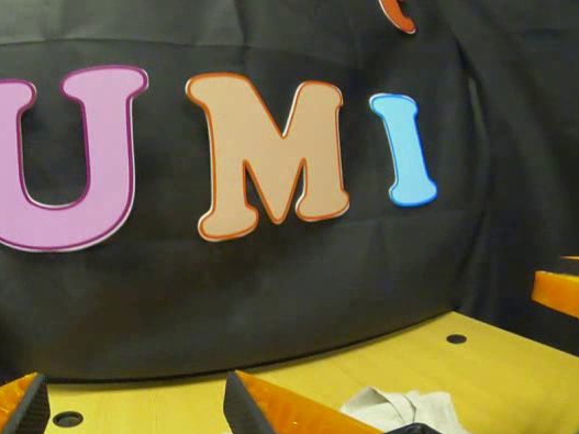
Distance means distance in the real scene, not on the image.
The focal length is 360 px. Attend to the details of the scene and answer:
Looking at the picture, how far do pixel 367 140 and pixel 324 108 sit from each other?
129 mm

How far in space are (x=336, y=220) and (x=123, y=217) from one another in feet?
1.325

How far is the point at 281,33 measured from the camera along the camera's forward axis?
0.648 meters

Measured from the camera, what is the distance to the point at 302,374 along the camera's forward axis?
62.0 centimetres

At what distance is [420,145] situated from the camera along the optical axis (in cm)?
82.5

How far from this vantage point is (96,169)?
42.9cm

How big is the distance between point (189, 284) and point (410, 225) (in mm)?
534

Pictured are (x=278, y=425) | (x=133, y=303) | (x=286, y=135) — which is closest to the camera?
(x=278, y=425)

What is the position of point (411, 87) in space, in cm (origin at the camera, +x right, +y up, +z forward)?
(35.5, 36.4, 83.9)

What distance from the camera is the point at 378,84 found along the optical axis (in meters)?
0.784

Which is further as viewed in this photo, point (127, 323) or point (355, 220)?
point (355, 220)

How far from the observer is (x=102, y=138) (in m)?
0.426

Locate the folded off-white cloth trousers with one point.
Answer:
[408,408]

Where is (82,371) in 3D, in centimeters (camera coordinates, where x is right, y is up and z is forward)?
(-33.7, -32.1, 48.7)

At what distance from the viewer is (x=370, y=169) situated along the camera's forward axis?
2.433 ft

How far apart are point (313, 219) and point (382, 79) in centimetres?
44.8

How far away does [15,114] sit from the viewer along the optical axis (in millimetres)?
364

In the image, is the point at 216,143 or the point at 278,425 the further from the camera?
the point at 216,143
